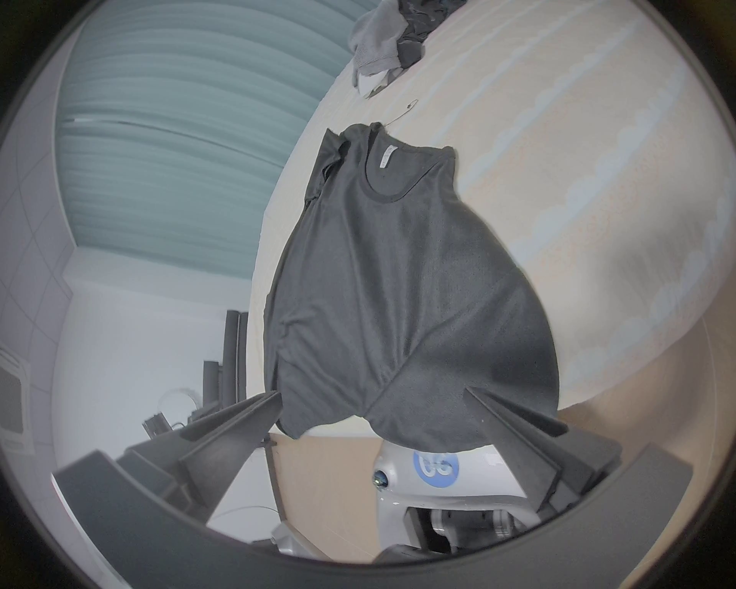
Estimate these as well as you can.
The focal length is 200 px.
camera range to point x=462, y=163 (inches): 5.3
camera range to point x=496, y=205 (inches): 4.4
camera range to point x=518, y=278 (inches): 3.8
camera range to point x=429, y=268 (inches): 5.8
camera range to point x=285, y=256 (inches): 18.4
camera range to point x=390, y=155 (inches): 8.3
